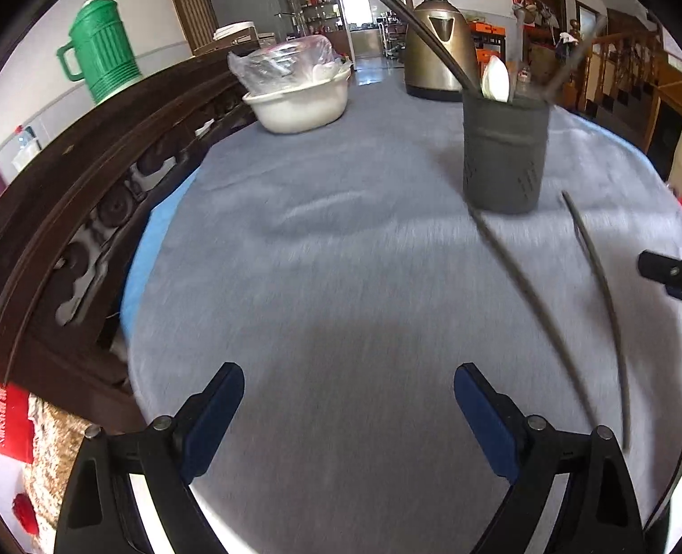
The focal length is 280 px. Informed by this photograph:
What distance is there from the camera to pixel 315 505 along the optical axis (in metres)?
0.109

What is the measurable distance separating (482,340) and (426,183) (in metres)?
0.167

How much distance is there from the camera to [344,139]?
347mm

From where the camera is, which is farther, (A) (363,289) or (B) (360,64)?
(B) (360,64)

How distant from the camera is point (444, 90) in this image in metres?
0.397

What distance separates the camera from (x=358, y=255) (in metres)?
0.209

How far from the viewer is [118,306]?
276 mm

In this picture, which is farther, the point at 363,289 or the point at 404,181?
the point at 404,181

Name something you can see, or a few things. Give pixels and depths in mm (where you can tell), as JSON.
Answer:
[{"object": "metal kettle", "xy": [430, 68], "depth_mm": 375}, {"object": "dark grey utensil holder", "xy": [505, 152], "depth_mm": 164}, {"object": "green jug", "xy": [101, 49]}, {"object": "white bowl", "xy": [298, 101], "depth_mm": 343}, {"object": "white spoon", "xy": [495, 78], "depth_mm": 161}]

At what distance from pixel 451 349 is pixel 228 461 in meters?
0.154

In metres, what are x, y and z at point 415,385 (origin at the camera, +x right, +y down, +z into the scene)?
(0.042, 0.061, 0.143)

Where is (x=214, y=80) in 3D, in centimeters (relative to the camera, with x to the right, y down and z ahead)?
(-28.7, -44.9, 45.7)

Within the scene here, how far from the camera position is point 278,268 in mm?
216

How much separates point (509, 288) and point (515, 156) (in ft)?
0.329

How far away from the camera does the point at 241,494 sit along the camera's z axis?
11.6cm

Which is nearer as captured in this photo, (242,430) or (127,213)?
(242,430)

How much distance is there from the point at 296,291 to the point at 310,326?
33 millimetres

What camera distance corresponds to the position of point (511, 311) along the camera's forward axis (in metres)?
0.157
